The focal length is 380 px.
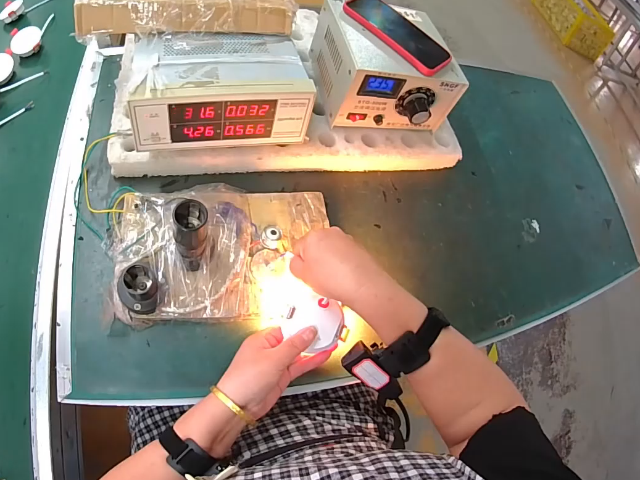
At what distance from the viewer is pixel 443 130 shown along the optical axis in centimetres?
61.2

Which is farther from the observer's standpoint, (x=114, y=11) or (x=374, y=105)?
(x=374, y=105)

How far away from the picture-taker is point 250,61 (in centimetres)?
40.9

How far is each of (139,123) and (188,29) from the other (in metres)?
0.148

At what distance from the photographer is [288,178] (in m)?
0.543

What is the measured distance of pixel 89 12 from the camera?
35.1cm

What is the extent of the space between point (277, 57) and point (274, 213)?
20.1cm

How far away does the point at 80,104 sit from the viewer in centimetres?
49.8

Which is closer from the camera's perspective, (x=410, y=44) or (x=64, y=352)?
(x=64, y=352)

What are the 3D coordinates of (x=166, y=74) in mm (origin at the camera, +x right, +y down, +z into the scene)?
(-166, -183, 366)

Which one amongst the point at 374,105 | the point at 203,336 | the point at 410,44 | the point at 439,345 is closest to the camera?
the point at 439,345

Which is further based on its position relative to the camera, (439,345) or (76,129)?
(76,129)

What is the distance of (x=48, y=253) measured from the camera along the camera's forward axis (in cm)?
40.9

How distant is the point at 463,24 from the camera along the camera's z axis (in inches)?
89.99

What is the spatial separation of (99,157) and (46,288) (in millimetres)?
206

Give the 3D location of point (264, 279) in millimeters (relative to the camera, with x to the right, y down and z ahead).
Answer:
(-66, 48, 453)

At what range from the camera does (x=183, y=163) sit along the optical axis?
0.473 m

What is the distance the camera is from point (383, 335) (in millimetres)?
350

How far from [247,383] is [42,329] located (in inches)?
10.65

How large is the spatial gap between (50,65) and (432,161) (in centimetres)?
73.3

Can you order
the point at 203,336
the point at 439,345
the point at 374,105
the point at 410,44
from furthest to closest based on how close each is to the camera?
the point at 374,105
the point at 410,44
the point at 203,336
the point at 439,345

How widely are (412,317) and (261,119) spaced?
0.904 ft

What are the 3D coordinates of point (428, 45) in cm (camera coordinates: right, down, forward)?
(17.0, -27.1, 48.4)
